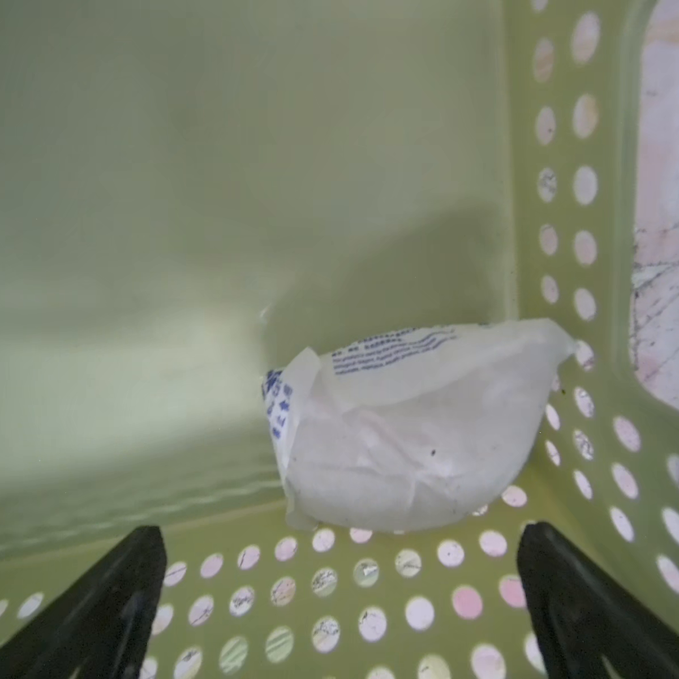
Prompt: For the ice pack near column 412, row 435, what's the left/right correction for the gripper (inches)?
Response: right by 0.8 inches

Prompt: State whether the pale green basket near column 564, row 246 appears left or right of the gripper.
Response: right

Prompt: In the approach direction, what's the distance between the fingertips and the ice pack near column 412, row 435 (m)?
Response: 0.029 meters

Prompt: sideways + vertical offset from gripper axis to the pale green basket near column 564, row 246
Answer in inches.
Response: right by 2.5 inches; up by 2.3 inches

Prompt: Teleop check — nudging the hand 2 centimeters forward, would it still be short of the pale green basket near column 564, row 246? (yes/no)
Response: yes

